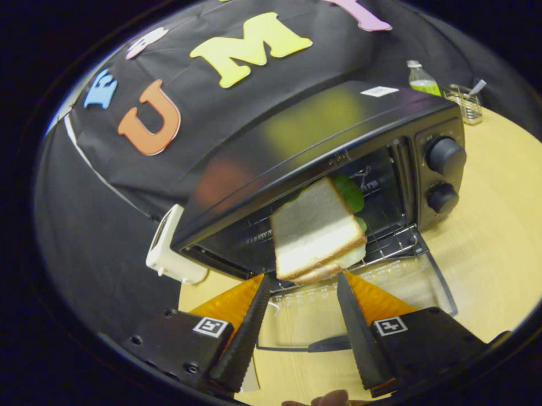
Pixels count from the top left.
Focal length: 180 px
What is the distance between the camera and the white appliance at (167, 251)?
Around 0.368m
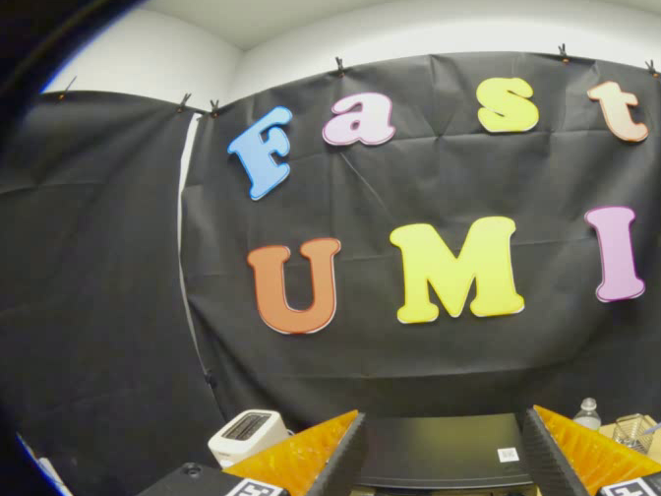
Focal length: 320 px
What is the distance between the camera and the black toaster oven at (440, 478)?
Around 0.310m
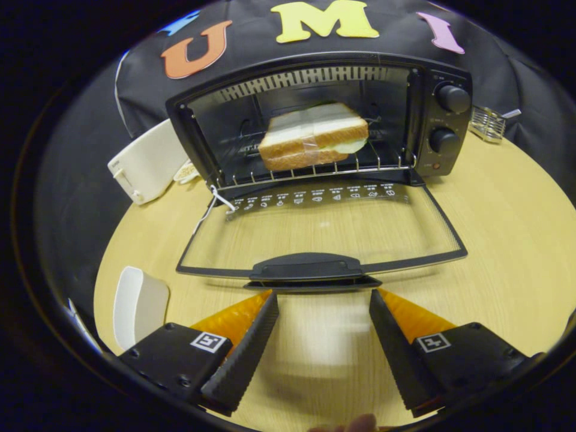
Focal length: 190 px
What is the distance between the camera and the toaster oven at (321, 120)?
Around 0.186m
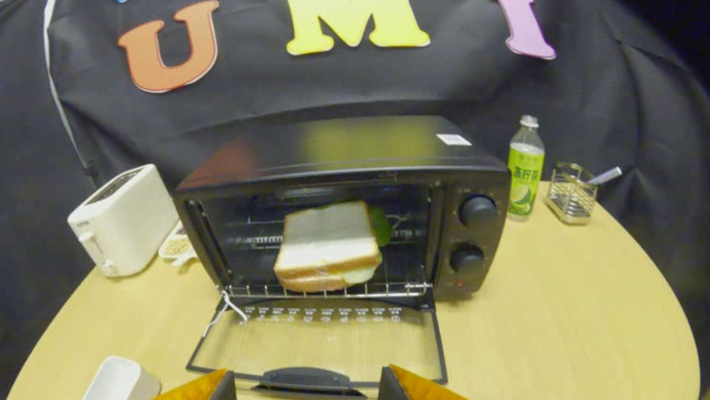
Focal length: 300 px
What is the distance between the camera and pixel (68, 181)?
Around 0.602m
